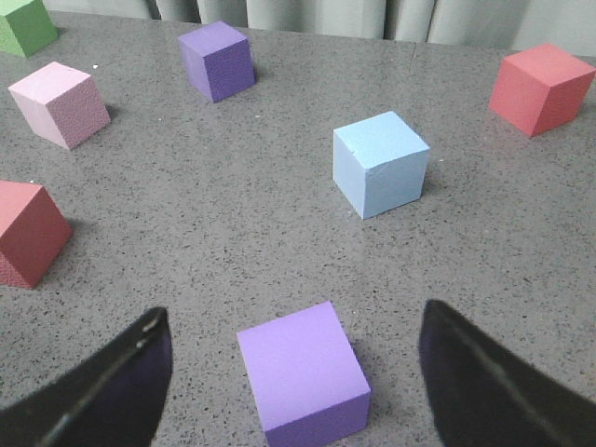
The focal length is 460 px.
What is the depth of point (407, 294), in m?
0.355
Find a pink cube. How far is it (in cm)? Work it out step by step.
Pixel: (59, 100)
Opposite edges: (41, 69), (83, 140)
Apparent size = sqrt((83 - 41)^2 + (140 - 69)^2) = 82 px
True size: about 8.5 cm
Depth = focal length * true size / apparent size = 460 * 8.5 / 82 = 47.7 cm
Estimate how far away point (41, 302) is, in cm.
36.8
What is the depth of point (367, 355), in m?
0.324
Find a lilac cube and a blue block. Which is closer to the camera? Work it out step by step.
Lilac cube: pixel (311, 390), depth: about 24.9 cm
Blue block: pixel (379, 155), depth: about 37.3 cm
Compare the depths: 24.9 < 37.3
Closer to the camera: lilac cube
